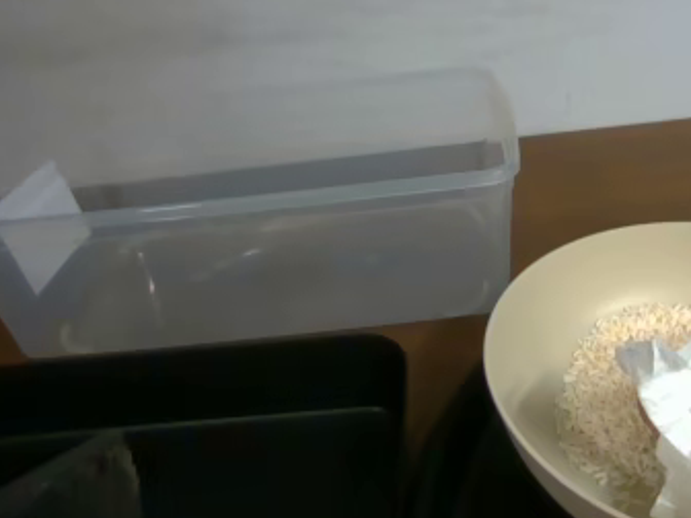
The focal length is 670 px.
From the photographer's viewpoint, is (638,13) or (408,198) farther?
(638,13)

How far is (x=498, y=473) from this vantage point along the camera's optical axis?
0.294m

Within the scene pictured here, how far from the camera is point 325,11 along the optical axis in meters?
0.570

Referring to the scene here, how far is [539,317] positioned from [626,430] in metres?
0.068

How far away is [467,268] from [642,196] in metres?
0.199

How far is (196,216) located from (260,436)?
4.51 inches

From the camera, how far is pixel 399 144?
61.7cm

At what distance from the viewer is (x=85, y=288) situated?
39.8cm

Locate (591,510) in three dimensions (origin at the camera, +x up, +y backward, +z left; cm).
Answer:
(-8.7, -22.1, -8.4)

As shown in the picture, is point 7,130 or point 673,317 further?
point 7,130

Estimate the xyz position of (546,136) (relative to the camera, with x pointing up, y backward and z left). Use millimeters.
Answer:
(115, -603, -188)

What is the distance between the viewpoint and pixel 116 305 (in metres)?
0.406

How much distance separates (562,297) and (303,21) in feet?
1.184

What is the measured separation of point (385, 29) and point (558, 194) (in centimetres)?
20.9

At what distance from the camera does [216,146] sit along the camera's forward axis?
0.645m

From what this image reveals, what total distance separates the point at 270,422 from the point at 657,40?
0.466 metres

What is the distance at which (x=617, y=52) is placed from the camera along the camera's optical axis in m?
0.564

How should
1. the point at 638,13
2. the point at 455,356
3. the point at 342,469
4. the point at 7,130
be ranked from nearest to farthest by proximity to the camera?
the point at 342,469 < the point at 455,356 < the point at 638,13 < the point at 7,130

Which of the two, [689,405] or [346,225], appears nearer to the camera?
[689,405]

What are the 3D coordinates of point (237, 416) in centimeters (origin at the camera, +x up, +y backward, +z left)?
(-8.0, -35.9, 5.3)

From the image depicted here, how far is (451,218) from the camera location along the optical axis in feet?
1.150

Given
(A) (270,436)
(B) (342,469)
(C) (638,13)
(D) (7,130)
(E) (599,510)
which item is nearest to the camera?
(E) (599,510)

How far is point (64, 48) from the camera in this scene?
60.5cm
